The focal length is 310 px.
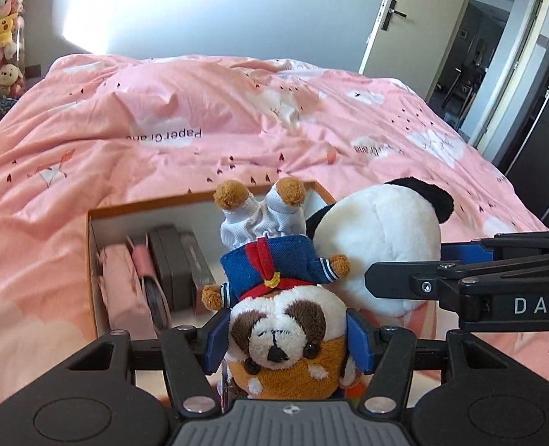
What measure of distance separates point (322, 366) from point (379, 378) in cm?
5.3

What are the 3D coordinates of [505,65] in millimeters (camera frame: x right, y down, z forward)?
(2166, -1582, 2050)

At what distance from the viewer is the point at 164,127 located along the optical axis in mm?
626

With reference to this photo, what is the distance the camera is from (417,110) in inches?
39.71

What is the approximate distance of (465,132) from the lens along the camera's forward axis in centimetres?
270.6

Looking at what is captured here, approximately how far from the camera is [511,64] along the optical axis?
1998 mm

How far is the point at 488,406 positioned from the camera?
48mm

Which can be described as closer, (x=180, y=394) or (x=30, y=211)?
(x=180, y=394)

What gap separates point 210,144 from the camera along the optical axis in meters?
0.618

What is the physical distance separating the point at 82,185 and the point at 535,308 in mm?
495

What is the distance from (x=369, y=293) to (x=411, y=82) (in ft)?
7.937

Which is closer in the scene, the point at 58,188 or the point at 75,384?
the point at 75,384

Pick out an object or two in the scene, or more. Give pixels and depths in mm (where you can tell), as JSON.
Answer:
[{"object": "door", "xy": [397, 36], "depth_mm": 1753}, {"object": "orange box", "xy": [92, 252]}, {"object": "pink pouch", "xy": [122, 279], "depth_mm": 255}, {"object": "brown-and-white plush dog", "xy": [279, 333], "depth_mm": 118}, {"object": "pink quilt", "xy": [166, 131], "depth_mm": 631}]

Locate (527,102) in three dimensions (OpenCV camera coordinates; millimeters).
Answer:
(1565, -804, 1348)

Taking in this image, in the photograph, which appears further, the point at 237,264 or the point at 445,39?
the point at 445,39

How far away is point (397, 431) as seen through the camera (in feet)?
0.159

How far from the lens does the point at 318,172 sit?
529mm

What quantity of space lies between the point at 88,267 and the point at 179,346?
200mm
